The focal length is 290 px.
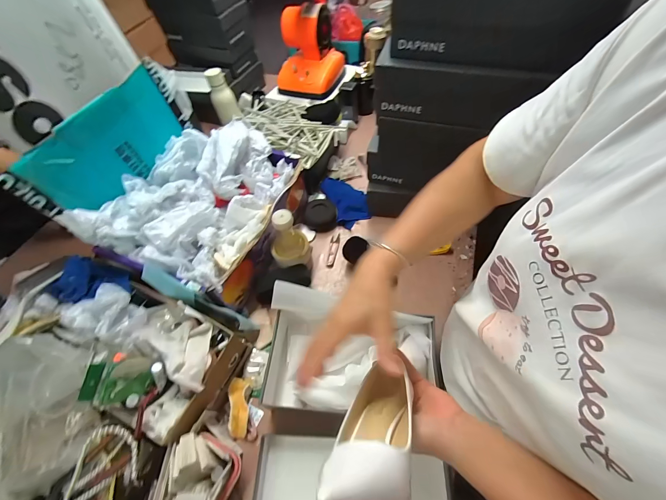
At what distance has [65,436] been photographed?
0.43 metres

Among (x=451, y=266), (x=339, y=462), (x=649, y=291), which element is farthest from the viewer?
(x=451, y=266)

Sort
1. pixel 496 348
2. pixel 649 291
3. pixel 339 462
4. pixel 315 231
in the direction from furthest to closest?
1. pixel 315 231
2. pixel 496 348
3. pixel 339 462
4. pixel 649 291

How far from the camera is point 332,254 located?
28.56 inches

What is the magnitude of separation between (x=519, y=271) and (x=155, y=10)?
1.23 metres

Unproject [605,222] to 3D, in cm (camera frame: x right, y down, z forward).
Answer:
(18.1, -1.8, 19.3)

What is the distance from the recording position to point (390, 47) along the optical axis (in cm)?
49.2

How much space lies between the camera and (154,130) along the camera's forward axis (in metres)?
0.65

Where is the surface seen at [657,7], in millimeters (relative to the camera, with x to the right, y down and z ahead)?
(213, -159, 190)

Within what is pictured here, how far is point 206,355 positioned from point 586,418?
48.6cm

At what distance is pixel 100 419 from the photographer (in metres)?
0.45

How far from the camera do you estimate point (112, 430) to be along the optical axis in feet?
1.40

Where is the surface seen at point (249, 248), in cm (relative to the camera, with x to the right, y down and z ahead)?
(-16.8, -0.3, 58.4)

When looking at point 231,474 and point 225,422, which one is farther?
point 225,422

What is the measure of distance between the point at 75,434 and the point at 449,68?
80.5cm

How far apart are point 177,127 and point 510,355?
0.78 meters

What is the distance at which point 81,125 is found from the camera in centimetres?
50.9

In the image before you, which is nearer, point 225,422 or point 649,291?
point 649,291

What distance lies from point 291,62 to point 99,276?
776 millimetres

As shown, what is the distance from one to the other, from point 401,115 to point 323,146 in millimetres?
325

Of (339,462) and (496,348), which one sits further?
(496,348)

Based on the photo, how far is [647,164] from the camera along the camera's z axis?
17.9 centimetres

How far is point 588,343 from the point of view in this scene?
0.20 meters
